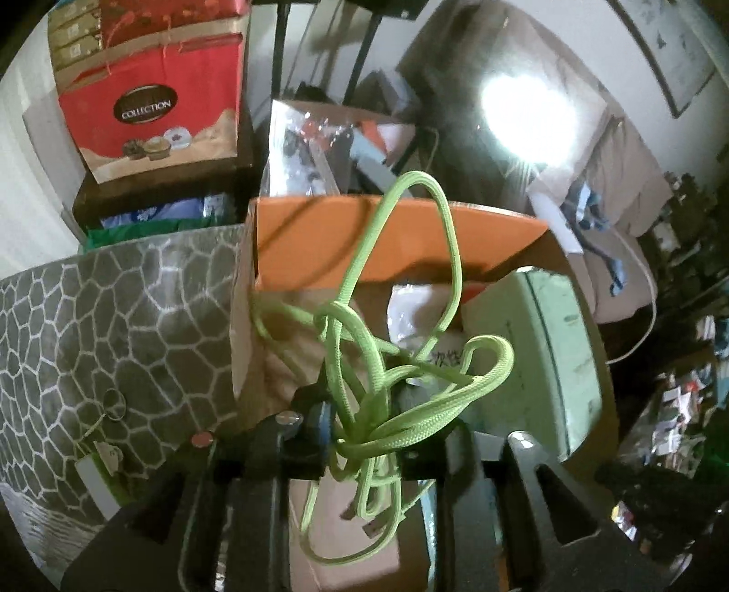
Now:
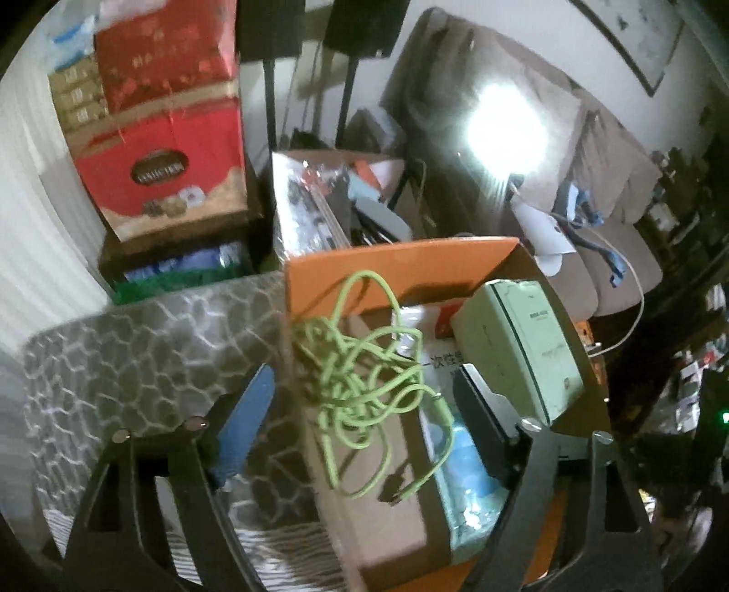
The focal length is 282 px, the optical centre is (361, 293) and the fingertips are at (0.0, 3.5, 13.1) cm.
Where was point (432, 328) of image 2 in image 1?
[437, 315]
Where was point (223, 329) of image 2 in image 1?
[176, 289]
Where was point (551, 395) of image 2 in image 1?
[575, 420]
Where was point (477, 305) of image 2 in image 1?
[502, 295]
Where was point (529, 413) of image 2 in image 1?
[547, 440]
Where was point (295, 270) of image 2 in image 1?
[263, 212]
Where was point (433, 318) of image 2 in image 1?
[440, 302]
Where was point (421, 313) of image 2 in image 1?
[426, 294]
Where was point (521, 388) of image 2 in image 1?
[545, 409]
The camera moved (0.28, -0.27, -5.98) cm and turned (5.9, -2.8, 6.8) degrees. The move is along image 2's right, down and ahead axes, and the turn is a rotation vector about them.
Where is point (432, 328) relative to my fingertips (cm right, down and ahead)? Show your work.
In image 1: (437, 315)
Lens distortion: small
Without the rotation = (437, 315) rotated by (-5.9, 2.8, -6.8) degrees = (457, 335)
Shift in x = 457 - 432 = 25 px
Pixels from centre = 457 - 361 = 96 px
Depth = (focal length · move right - pixels from centre · move ahead) / shift = (282 · 0.28 - 96 · (-5.98)) / 25 = (78.96 - (-574.08)) / 25 = 653.04 / 25 = 26.1 cm
Right of the camera = (x - centre x) · depth / focal length = (432 - 361) · 26.1 / 282 = 6.6 cm
Down from the camera = (y - centre y) · depth / focal length = (328 - 293) · 26.1 / 282 = 3.2 cm
From the fingertips = (right, down, depth) - fingertips = (6.6, 3.2, 26.1) - (0.0, 3.5, 13.1) = (6.6, -0.3, 13.0) cm
Between the fingers? no
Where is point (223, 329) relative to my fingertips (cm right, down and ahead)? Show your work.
In image 1: (176, 289)
Lens distortion: too large to triangulate
Depth by eye ≈ 24.6 cm
Right of the camera ≈ -13.3 cm
Down from the camera ≈ 3.4 cm
From the fingertips = (right, down, depth) - fingertips = (-13.3, 3.4, 24.6) - (0.0, 3.5, 13.1) = (-13.3, -0.1, 11.5) cm
Between the fingers? no
